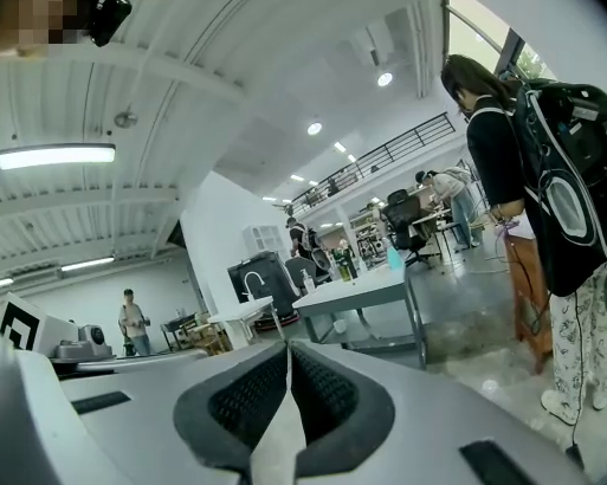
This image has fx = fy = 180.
How far away from the viewer does the spray bottle at (x=395, y=258) sit, in meters? No need to be exact. Number only. 1.0
Order the spot at pixel (x=424, y=364) and the spot at pixel (x=297, y=155) by distance to the camera: which is closest? spot at pixel (x=424, y=364)
What's the range from the camera to the spot at pixel (x=247, y=211), in meters? No need to be exact. Number only. 4.2
Estimate the depth separation of the spot at pixel (x=341, y=165) relative to the spot at pixel (x=150, y=237). Give it in meters. No need to be exact. Number only. 4.2
What's the distance to the spot at pixel (x=179, y=269) from the camera position, in meters? No need to be exact. Number only. 4.4
The spot at pixel (x=375, y=321) — depth, in meters? No need to be exact. Number only. 1.1
Quick check: how far is the spot at pixel (x=375, y=321) from the spray bottle at (x=395, y=258), in meters? No need to be exact. Number only. 0.5
